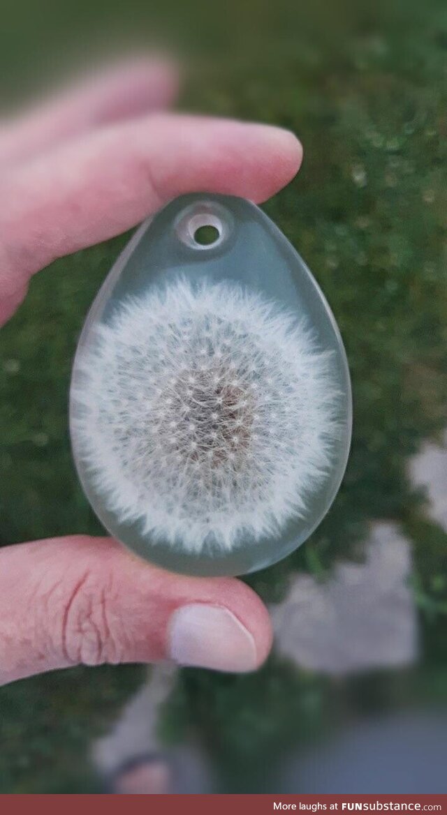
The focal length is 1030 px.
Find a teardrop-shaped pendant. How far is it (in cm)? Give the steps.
Position in the image: (210, 393)
Endpoints: (207, 197), (214, 572)
Apparent size = sqrt((214 - 207)^2 + (572 - 197)^2) = 375 px
Actual size ≈ 6.4 cm
Distance from the camera = focal length * actual size / apparent size = 1030 * 6.4 / 375 = 17.6 cm
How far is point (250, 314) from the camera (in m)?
0.174
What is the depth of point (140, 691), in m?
0.233
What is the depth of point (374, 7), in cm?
21.3
